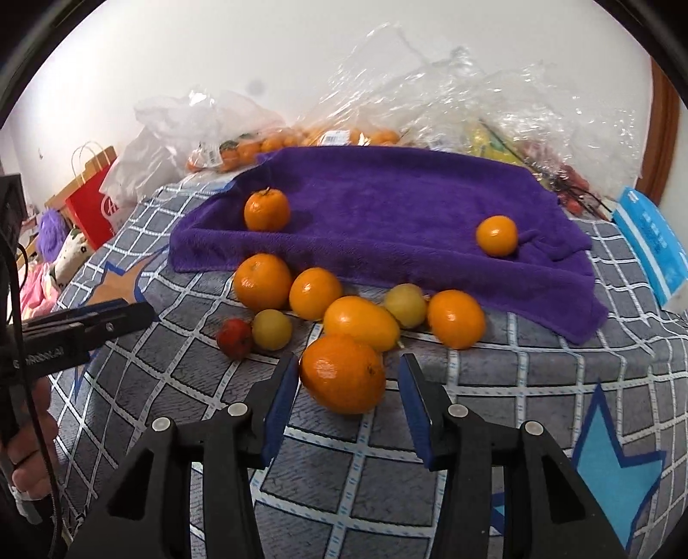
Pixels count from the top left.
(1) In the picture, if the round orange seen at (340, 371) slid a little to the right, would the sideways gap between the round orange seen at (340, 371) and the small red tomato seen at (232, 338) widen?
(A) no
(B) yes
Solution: B
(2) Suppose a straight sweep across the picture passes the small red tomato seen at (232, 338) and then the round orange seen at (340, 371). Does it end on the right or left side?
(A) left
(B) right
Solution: B
